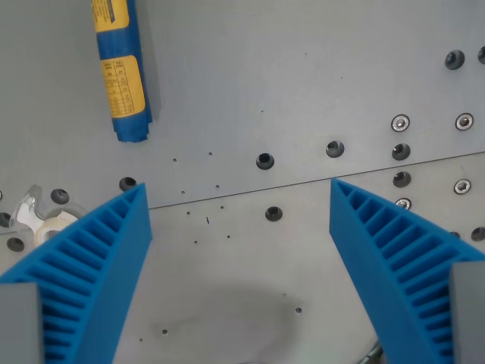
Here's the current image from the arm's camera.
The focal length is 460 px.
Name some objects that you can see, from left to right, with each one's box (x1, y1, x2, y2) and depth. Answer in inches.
1. clear plastic tape dispenser: [10, 185, 86, 248], 18.8 in
2. blue and yellow tube: [92, 0, 152, 143], 14.6 in

